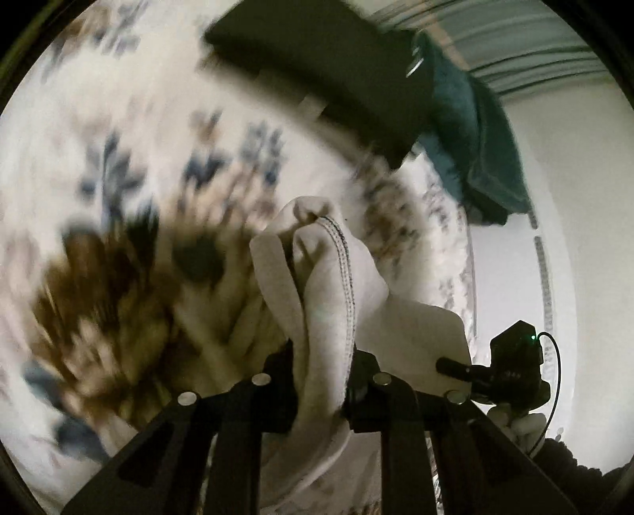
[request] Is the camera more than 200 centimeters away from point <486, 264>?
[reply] Nope
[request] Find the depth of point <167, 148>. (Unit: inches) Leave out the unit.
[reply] 6.4
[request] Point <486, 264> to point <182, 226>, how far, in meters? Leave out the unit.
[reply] 1.067
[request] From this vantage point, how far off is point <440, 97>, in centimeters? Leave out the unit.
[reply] 47.9
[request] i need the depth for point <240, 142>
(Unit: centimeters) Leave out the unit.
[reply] 21.6
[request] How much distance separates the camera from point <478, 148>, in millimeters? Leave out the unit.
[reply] 607
